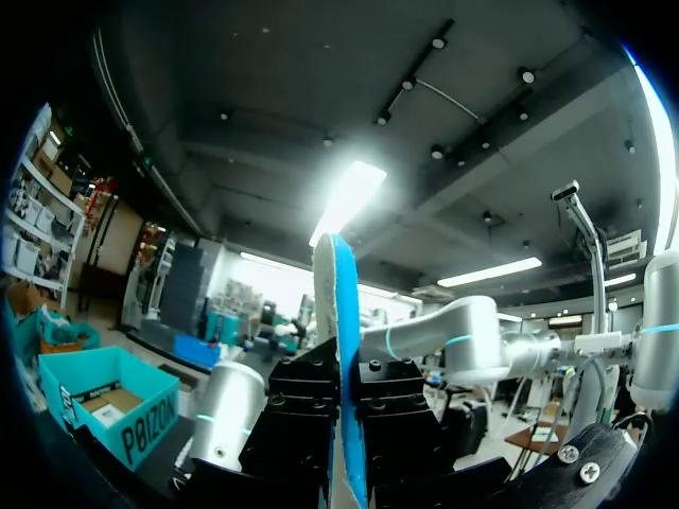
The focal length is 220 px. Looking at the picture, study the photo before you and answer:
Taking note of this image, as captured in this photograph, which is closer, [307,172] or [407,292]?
[307,172]

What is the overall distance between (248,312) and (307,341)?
5.316 metres

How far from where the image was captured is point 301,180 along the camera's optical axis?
11.827ft

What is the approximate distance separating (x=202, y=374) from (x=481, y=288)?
6.826 m

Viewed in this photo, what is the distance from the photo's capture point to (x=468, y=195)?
310.5 cm

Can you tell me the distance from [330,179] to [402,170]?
1.032m

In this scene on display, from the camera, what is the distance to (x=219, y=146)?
8.014 ft

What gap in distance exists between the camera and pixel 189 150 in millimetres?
2728

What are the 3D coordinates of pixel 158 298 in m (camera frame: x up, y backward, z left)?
(-0.626, -2.840, 3.361)

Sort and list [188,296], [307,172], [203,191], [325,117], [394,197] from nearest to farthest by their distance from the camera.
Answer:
[188,296]
[325,117]
[307,172]
[394,197]
[203,191]

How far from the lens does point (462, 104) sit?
5.328 feet

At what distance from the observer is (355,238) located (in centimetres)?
547.4

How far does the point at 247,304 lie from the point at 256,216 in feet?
8.518

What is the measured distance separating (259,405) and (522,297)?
8039 millimetres

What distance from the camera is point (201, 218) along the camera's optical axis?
4526mm

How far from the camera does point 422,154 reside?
2542 millimetres

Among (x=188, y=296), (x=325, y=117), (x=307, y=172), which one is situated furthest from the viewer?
(x=307, y=172)

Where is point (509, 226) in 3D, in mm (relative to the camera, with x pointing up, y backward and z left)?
(711, -3515, -3110)

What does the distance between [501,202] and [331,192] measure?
290.0 cm

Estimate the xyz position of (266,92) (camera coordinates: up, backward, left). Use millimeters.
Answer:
(1969, -1904, 958)

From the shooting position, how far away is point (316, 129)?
2479mm

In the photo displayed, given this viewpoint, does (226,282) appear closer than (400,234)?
No
